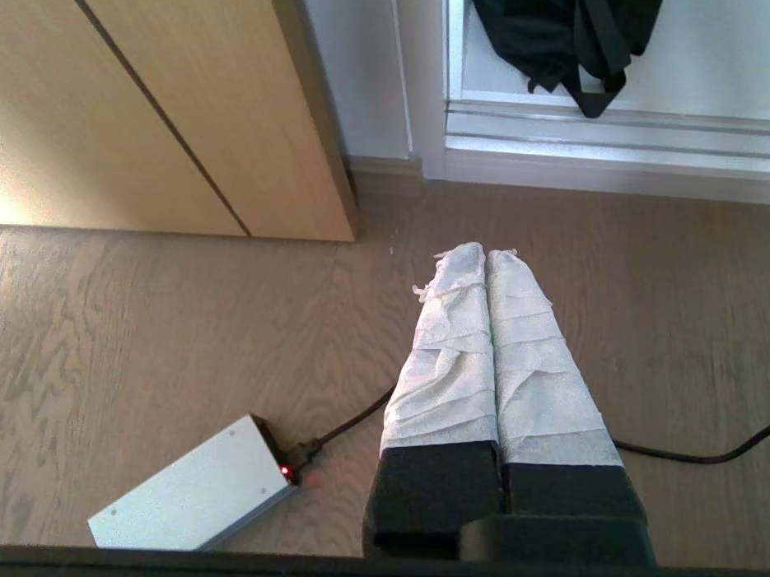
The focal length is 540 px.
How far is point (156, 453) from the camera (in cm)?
68.1
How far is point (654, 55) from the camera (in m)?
0.82
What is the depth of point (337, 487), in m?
0.66
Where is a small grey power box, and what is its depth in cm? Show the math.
Position in the image: (217, 487)
Edges: (168, 467), (217, 541)
Apparent size = √((217 − 168)² + (541 − 467)²) = 89 px
Actual size ≈ 10.6 cm
Depth = focal length × actual size ÷ apparent size = 540 × 10.6 ÷ 89 = 64.3 cm
